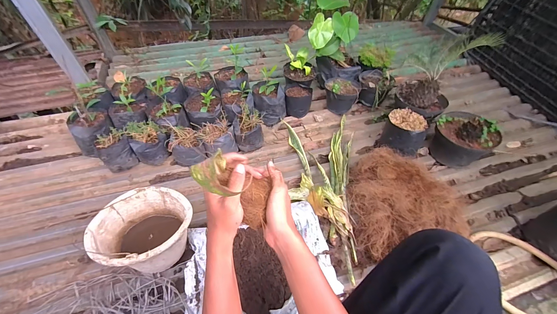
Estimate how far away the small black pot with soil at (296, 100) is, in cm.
117.0
